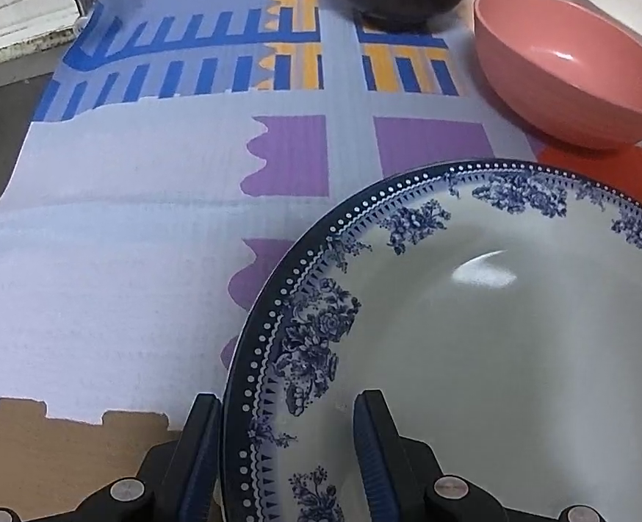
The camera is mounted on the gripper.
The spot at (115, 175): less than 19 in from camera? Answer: yes
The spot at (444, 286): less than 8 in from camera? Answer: yes
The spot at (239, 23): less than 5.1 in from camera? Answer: no
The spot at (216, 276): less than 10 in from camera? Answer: yes
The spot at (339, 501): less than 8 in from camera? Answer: yes
